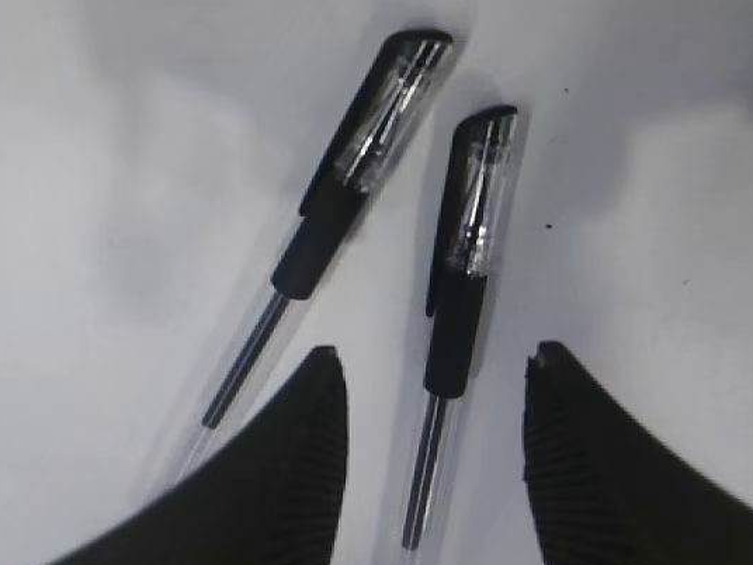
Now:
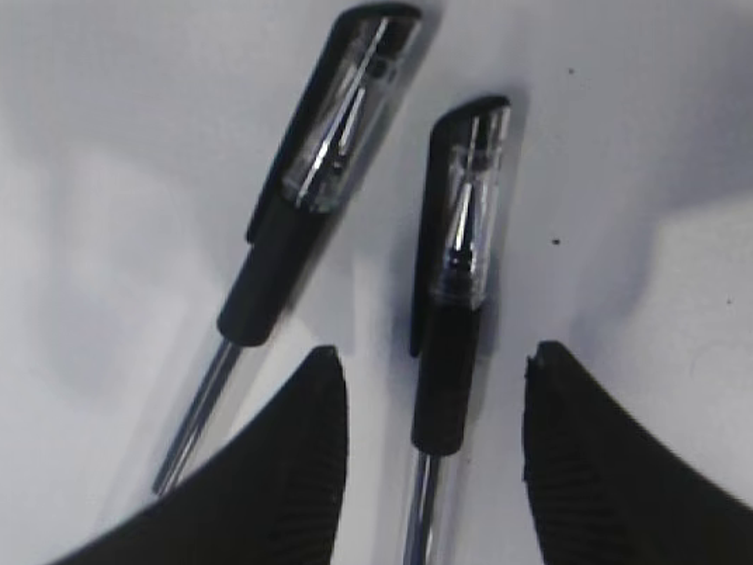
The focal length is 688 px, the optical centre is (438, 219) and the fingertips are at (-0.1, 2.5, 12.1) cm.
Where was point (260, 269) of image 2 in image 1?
[309, 236]
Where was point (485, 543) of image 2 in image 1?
[479, 483]
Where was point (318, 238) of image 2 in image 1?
[359, 212]
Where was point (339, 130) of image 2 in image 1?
[382, 125]
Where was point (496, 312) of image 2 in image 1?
[499, 279]
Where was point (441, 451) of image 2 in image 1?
[448, 395]
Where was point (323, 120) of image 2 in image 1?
[370, 117]
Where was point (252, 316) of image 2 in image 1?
[300, 275]
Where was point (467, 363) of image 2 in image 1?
[472, 321]
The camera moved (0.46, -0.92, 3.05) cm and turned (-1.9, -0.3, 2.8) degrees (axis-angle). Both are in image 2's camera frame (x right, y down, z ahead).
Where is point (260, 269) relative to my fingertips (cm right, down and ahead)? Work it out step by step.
Same point in image 1: (309, 236)
Lens distortion: small
Corrected for the turn = (309, 236) rotated by (1.9, 0.3, -2.8) degrees = (313, 219)
Shift in x = 313 − 260 = 53 px
Pixels from centre = 313 − 438 = -125 px
Depth = (focal length × move right − pixels from centre × move ahead) ÷ shift = (688 × 0.46 − (-125) × 3.05) ÷ 53 = (316.48 − (-381.25)) ÷ 53 = 697.73 ÷ 53 = 13.2 cm
Right of the camera = (x − centre x) × depth ÷ focal length = (260 − 438) × 13.2 ÷ 688 = -3.4 cm
Down from the camera = (y − centre y) × depth ÷ focal length = (269 − 219) × 13.2 ÷ 688 = 1.0 cm
Offset = (right, down, depth) − fingertips = (-3.4, 1.0, 13.2) − (-0.1, 2.5, 12.1) = (-3.3, -1.5, 1.1) cm
Between the fingers? no
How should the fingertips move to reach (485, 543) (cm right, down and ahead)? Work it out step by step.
Same point in image 1: (479, 483)
Lens distortion: small
Corrected for the turn = (479, 483) rotated by (1.9, 0.3, -2.8) degrees = (494, 455)
Shift in y = 455 − 543 = -88 px
Pixels from centre = 455 − 219 = 236 px
Depth = (focal length × move down − pixels from centre × move ahead) ÷ shift = (688 × (-0.92) − 236 × 3.05) ÷ (-88) = (-632.96 − 719.8) ÷ (-88) = -1352.76 ÷ (-88) = 15.4 cm
Right of the camera = (x − centre x) × depth ÷ focal length = (485 − 438) × 15.4 ÷ 688 = 1.1 cm
Down from the camera = (y − centre y) × depth ÷ focal length = (543 − 219) × 15.4 ÷ 688 = 7.3 cm
Offset = (right, down, depth) − fingertips = (1.1, 7.3, 15.4) − (-0.1, 2.5, 12.1) = (1.2, 4.8, 3.3) cm
Between the fingers? no
